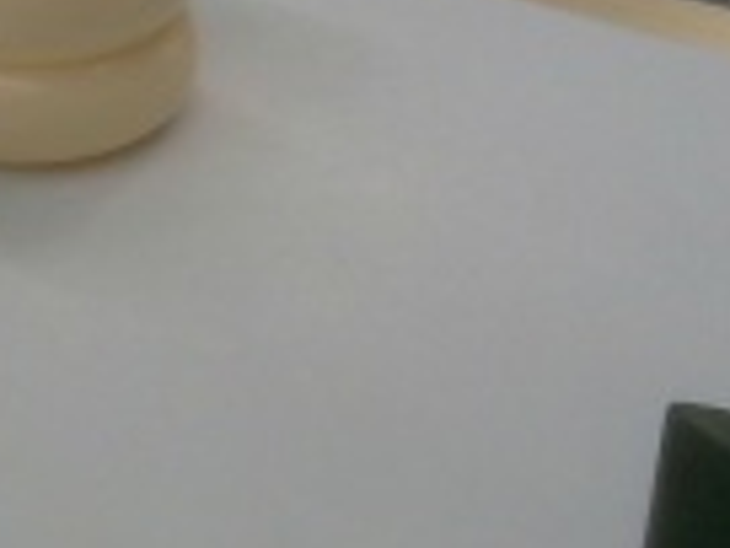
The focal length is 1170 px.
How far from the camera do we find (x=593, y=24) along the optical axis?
1.518 feet

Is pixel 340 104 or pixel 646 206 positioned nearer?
pixel 646 206

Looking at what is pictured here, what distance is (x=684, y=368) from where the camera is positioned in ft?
0.996

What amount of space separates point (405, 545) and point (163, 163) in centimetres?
15.6

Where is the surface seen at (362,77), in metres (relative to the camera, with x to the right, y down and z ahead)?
(-0.003, -0.065, 0.410)

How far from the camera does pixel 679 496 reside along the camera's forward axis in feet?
0.335

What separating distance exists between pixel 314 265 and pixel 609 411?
0.084 meters

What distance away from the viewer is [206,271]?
12.17 inches

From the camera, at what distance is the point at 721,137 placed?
1.324ft

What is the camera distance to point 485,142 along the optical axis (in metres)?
0.383

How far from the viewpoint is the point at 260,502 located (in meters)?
0.246

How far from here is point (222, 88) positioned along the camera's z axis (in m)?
0.392

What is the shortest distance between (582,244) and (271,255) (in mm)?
87

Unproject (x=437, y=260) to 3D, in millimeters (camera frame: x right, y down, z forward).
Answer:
(18, -3, 327)

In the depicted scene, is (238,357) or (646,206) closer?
(238,357)

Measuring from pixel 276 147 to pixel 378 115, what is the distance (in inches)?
1.60

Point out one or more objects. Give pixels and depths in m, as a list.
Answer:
- desk (485, 357): 0.296 m
